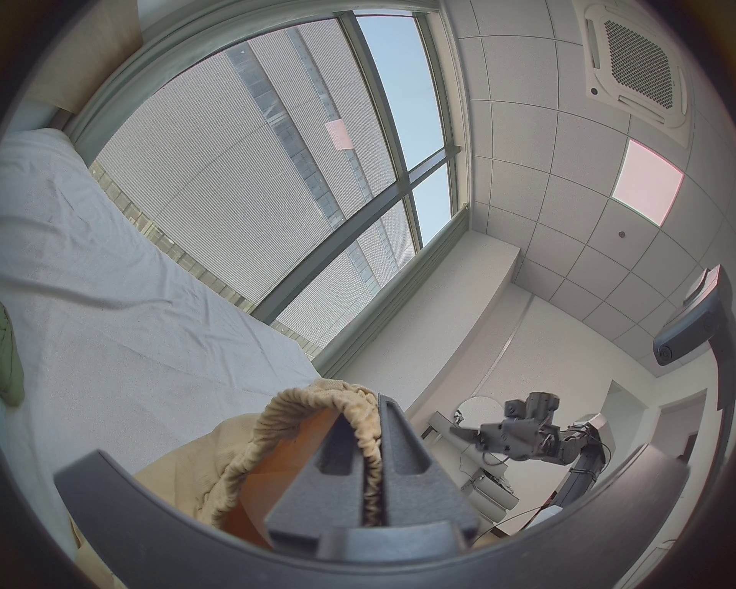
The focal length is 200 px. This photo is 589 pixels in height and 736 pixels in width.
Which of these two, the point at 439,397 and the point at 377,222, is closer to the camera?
the point at 377,222

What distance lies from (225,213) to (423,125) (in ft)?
6.14

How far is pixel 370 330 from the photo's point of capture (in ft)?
6.65

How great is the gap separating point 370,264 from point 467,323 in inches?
46.54

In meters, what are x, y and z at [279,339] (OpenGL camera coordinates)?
(-0.590, -0.296, -1.243)

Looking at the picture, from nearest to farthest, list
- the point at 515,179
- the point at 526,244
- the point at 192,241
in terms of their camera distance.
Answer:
the point at 192,241
the point at 515,179
the point at 526,244

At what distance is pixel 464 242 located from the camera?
2492mm

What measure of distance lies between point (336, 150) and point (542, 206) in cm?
205.7

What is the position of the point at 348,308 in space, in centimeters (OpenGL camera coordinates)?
(-18.6, -13.4, -189.9)

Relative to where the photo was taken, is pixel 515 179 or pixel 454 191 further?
pixel 454 191

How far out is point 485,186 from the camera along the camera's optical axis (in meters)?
1.92

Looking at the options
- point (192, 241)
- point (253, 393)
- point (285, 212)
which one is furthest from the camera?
point (285, 212)

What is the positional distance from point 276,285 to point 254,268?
0.737ft

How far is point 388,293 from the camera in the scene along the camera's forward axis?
6.420 feet

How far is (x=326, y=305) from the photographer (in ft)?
5.55

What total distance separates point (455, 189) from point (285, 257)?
222.0 cm

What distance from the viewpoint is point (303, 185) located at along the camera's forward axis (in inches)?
45.56

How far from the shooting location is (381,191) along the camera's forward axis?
1.61 metres

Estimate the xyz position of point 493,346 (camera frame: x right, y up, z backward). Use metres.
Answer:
(1.688, -0.697, -2.347)

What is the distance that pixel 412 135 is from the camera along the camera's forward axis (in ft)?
4.91

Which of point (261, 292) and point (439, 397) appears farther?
point (439, 397)

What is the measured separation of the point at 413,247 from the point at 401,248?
0.806 ft

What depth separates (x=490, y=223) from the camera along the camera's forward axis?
2.24 m
